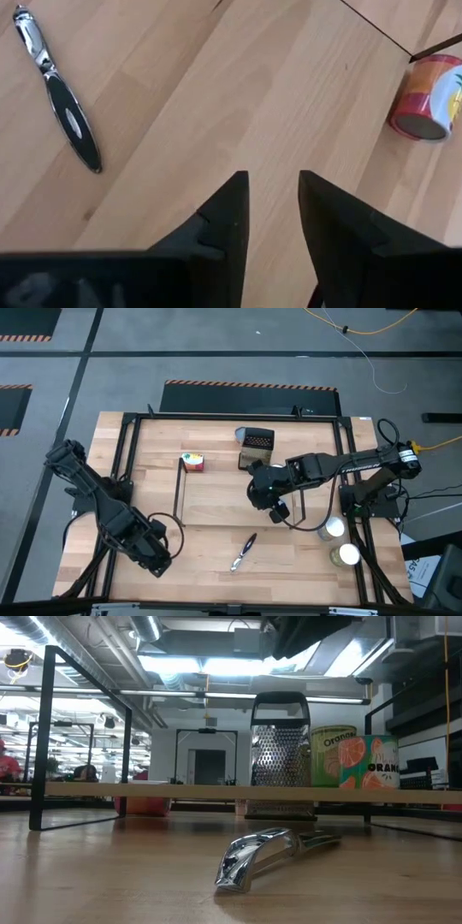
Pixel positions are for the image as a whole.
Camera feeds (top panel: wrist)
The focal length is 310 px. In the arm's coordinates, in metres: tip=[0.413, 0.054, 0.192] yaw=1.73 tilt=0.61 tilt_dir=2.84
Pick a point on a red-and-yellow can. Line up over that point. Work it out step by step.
Red-and-yellow can: at (429, 100)
Where the gripper would land: (195, 192)
Offset right in the image ≈ 0.240 m
Offset up in the image ≈ 0.098 m
Image right, in the arm's axes = (cos(yaw), sin(yaw)) = (cos(1.73), sin(1.73)) = (-0.159, 0.987)
Image up, in the arm's axes = (-sin(yaw), cos(yaw)) = (-0.987, -0.159)
Move = offset right · image right + offset up · image up = 0.240 · (-0.159, 0.987) + 0.098 · (-0.987, -0.159) = (-0.135, 0.221) m
New position = tip + move = (0.413, 0.054) + (-0.135, 0.221) = (0.278, 0.275) m
Distance to move = √((-0.135)² + 0.221²) = 0.259 m
Lined up to begin with (within 0.02 m)? 0.259 ≥ 0.02, so no
